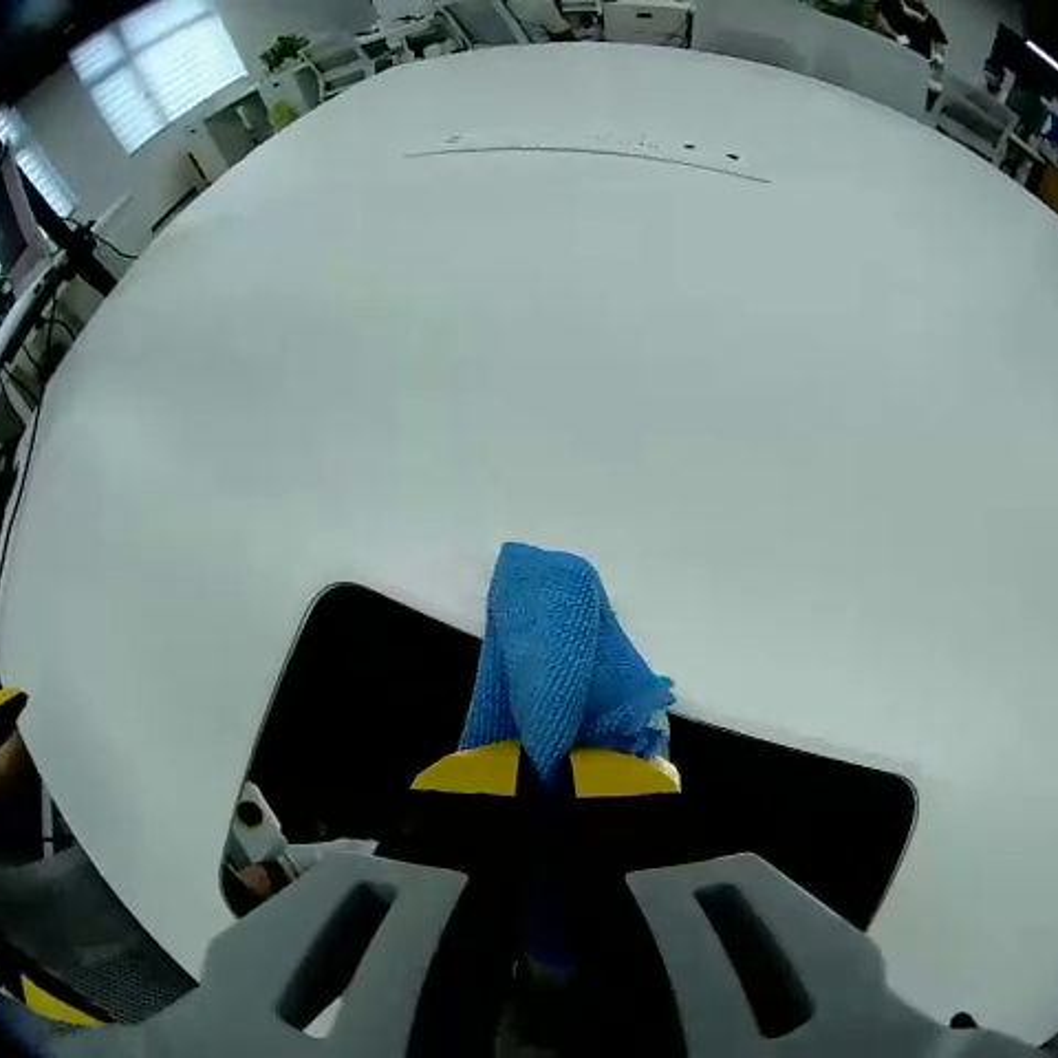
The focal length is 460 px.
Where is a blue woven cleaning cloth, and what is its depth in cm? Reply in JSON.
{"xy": [565, 682], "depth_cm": 10.1}
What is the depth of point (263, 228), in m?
0.28
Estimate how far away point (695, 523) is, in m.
0.14
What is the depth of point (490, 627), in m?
0.12
